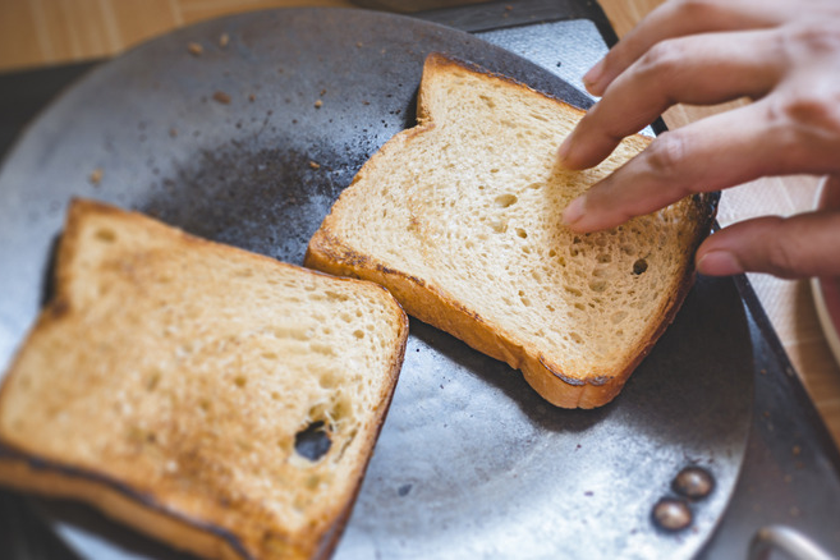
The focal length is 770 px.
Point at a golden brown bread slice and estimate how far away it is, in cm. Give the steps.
Pixel: (513, 239)
Opposite edges: (379, 151), (659, 335)
Size in the image = sqrt((659 - 379)**2 + (335 - 151)**2) = 335 px
Physical size ~ 10.5 cm
Depth = focal length * physical size / size in the image = 770 * 10.5 / 335 = 24.1 cm
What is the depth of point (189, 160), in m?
0.224
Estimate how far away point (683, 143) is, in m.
0.208
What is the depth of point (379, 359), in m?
0.223
